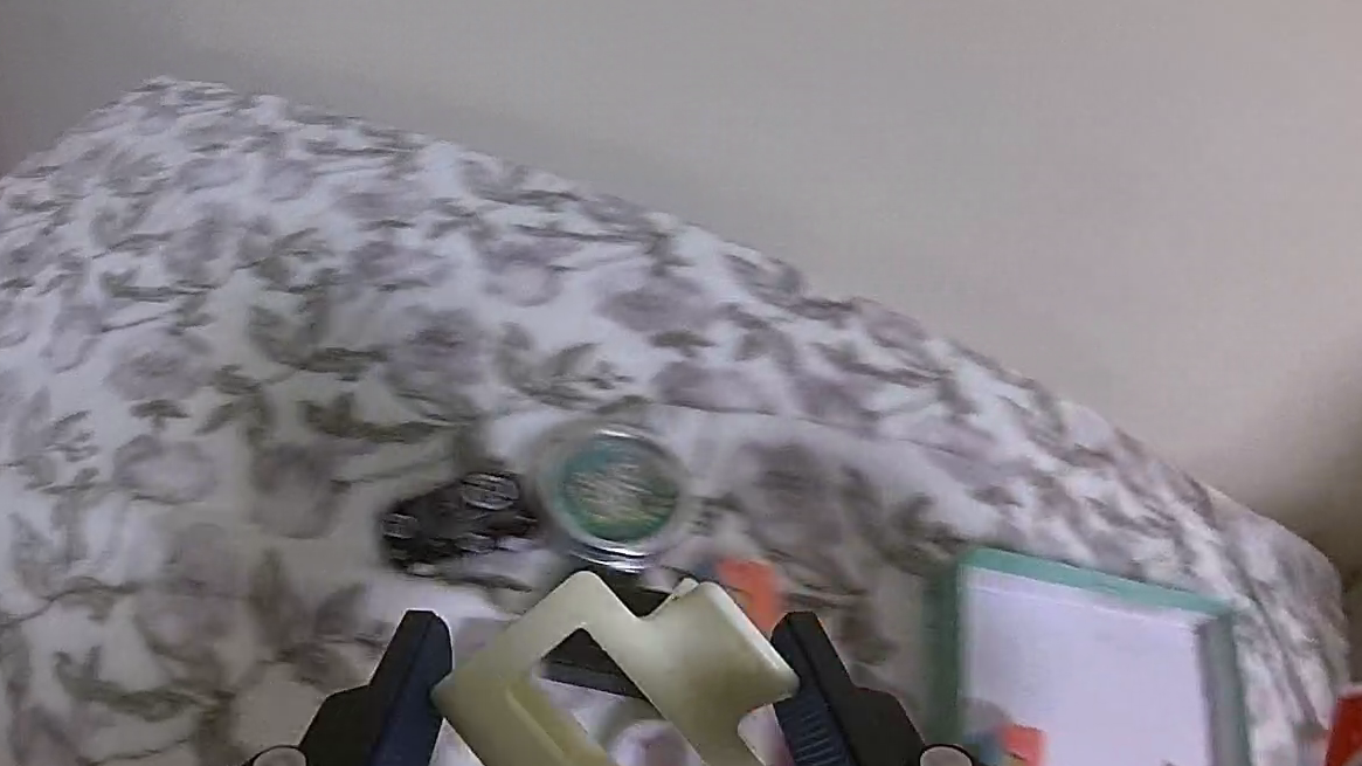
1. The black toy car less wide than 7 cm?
Yep
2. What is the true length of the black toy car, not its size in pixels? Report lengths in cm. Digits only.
6.8
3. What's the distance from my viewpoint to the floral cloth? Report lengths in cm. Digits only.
29.1
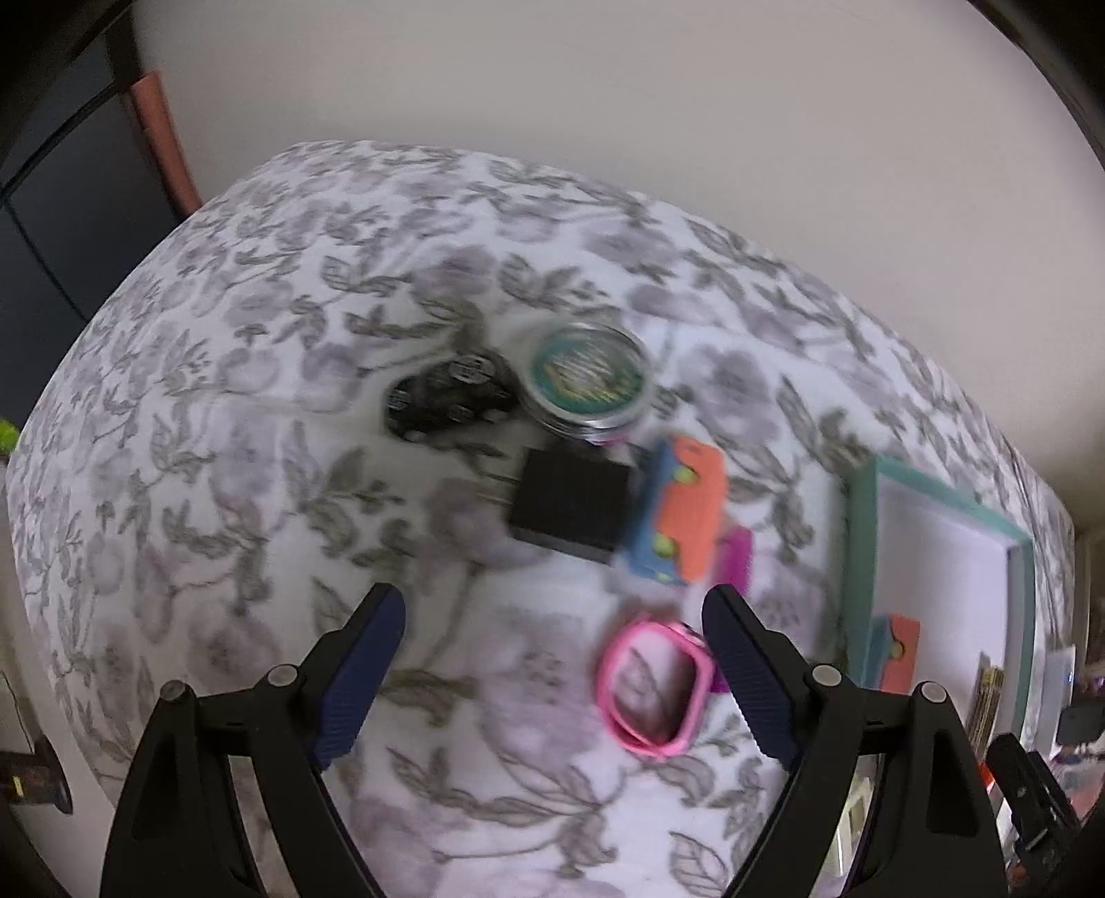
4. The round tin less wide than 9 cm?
Yep
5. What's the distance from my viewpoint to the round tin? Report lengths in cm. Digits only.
20.6
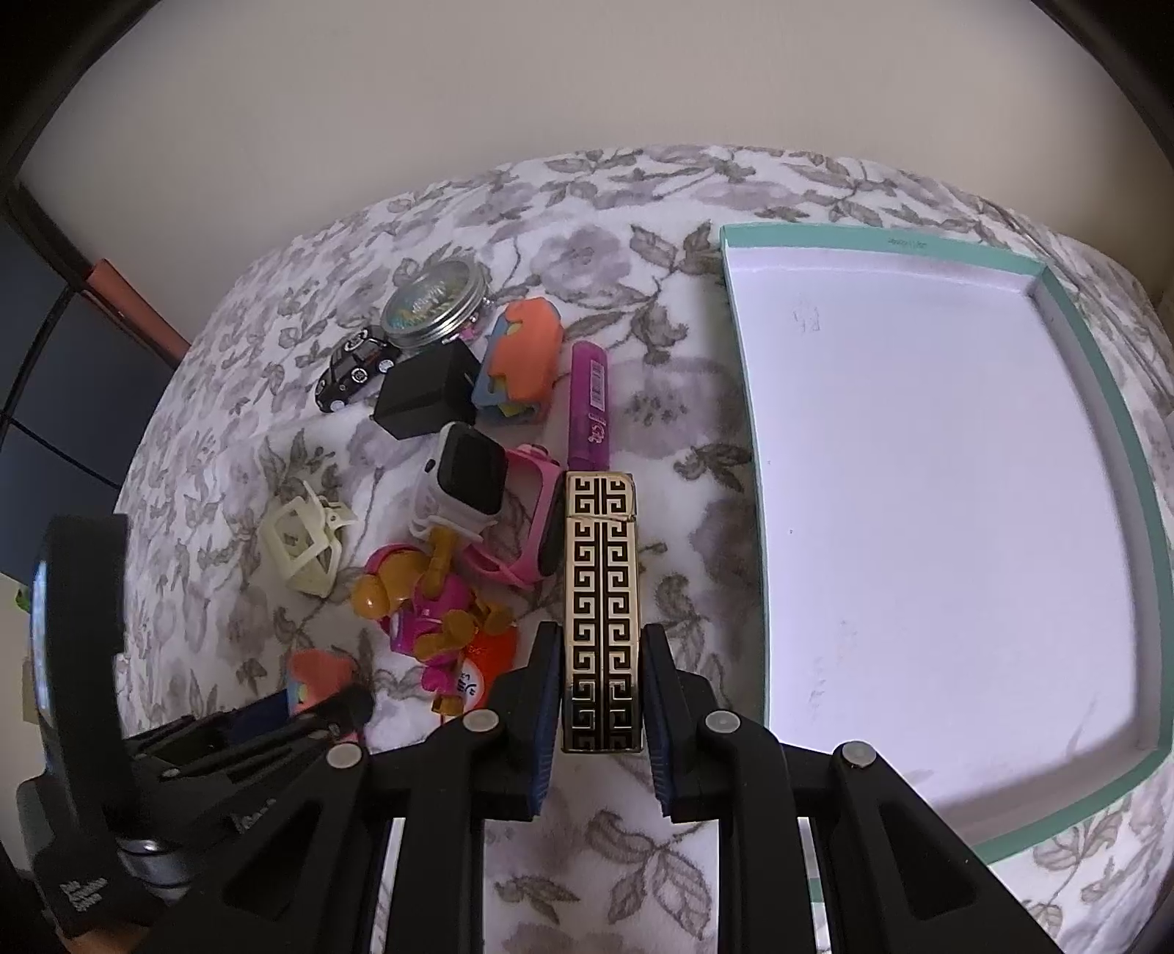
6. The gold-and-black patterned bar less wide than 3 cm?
Yep
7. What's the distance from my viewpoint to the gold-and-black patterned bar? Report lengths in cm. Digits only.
11.1
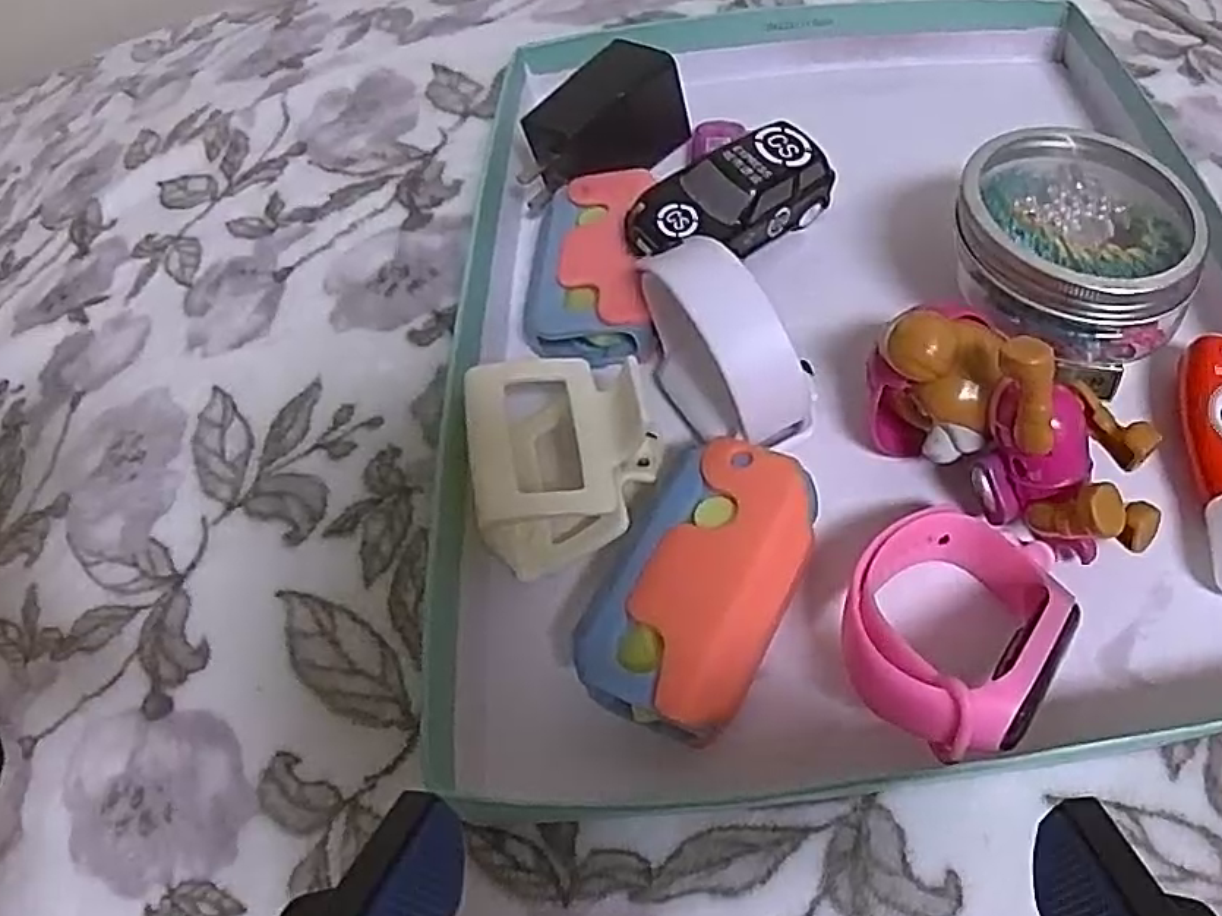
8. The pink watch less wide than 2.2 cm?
Nope
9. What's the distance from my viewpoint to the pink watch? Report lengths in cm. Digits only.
16.4
